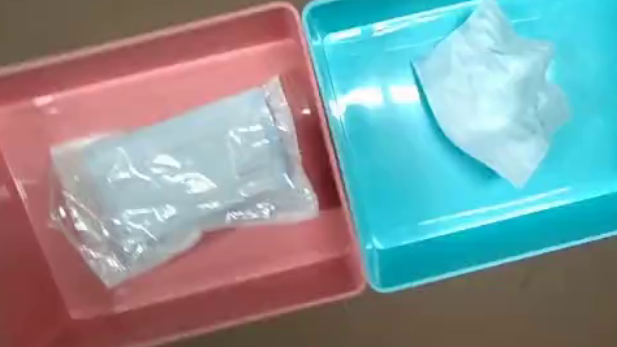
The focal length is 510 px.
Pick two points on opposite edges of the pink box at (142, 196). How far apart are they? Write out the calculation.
Actual span: about 24.0 cm
Opposite edges: (104, 45), (178, 338)
Span in the image = sqrt((178 - 104)^2 + (338 - 45)^2) = 302 px
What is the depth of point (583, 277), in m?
0.553
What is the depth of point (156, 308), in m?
0.504
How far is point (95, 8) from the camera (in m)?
0.454
